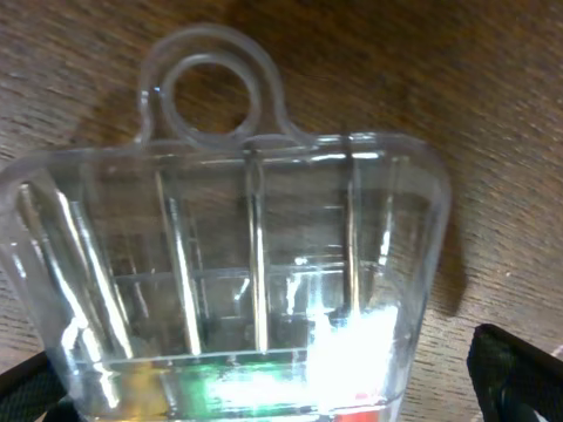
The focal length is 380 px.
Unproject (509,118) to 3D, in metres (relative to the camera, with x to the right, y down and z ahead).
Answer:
(0.044, -0.018, 0.072)

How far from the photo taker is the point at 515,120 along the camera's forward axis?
72 mm

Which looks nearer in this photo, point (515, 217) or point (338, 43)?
point (338, 43)

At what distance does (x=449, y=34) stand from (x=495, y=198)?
3.7cm

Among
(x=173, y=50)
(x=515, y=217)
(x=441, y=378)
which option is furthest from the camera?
(x=441, y=378)

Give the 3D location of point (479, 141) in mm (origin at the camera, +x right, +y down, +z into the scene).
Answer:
(39, -14, 74)

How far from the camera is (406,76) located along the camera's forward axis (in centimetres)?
6.7

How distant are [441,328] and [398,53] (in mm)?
73

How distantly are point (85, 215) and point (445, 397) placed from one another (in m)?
0.115

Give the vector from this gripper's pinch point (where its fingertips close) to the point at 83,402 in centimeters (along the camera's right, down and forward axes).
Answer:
(-4.6, 0.8, -1.1)

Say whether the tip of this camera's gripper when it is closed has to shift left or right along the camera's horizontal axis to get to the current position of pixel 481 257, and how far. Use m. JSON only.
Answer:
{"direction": "right", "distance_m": 0.046}

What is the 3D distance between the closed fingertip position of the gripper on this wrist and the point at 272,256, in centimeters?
2.9

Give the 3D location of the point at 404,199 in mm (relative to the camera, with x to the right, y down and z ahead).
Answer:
(26, -2, 80)

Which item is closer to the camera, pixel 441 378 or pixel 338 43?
pixel 338 43

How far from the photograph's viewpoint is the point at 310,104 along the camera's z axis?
0.227 ft

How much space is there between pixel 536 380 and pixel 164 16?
0.092 metres

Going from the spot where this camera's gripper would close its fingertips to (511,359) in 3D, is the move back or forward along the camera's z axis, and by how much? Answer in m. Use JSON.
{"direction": "back", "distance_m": 0.018}

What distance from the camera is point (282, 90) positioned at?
6.8cm

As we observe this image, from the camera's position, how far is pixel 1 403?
63 mm

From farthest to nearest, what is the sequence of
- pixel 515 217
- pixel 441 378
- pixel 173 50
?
pixel 441 378 > pixel 515 217 > pixel 173 50

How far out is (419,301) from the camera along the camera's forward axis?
94 millimetres

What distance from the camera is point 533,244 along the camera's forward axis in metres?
0.088

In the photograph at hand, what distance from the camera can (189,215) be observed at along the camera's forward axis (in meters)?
0.076

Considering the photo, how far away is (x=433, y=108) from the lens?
0.070 m

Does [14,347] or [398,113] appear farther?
[14,347]

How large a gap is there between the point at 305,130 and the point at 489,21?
0.119 ft
